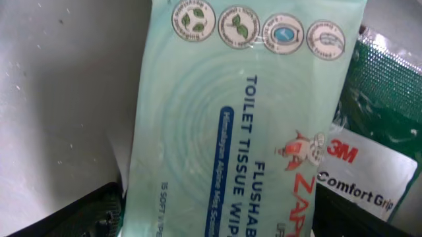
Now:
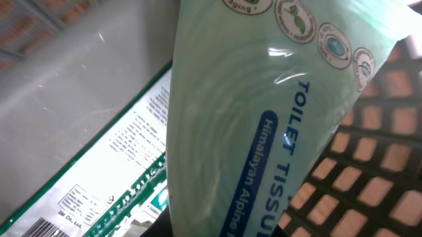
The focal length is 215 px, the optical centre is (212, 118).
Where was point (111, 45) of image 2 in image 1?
[42, 120]
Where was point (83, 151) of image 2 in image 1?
out of view
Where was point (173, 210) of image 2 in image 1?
on the gripper
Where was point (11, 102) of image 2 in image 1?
out of view
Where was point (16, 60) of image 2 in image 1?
out of view
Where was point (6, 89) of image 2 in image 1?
out of view
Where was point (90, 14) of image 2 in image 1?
out of view
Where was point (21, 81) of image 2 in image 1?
out of view
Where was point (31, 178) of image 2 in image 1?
out of view
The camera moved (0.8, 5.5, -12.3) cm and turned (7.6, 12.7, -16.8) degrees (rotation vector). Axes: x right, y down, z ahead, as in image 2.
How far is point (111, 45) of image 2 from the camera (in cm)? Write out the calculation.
Match in image 1: (42, 120)
Lens distortion: small
Corrected for the turn = (42, 120) rotated by (-7.6, -12.7, 16.8) degrees = (-47, 83)
Disparity in x = -47 - 111 = -158 px
Pixels from centre = -47 - 212 = -259 px
Depth = (focal length * move right - pixels from centre * move ahead) / disparity = (215 * 0.8 - (-259) * (-12.3)) / (-158) = (172 - 3185.7) / (-158) = -3013.7 / (-158) = 19.1 cm
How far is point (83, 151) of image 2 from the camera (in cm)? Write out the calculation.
Match in image 1: out of view, so can't triangulate
Depth ≈ 18.9 cm
